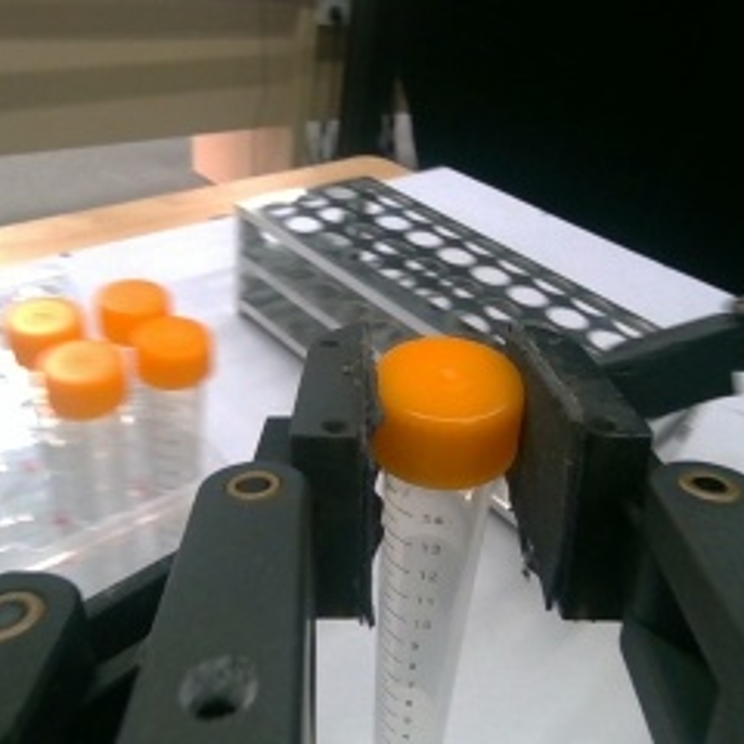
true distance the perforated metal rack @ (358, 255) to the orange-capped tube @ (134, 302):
16.6cm
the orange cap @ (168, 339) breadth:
1.8cm
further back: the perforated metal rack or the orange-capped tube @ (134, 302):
The perforated metal rack
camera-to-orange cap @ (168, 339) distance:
17.8cm
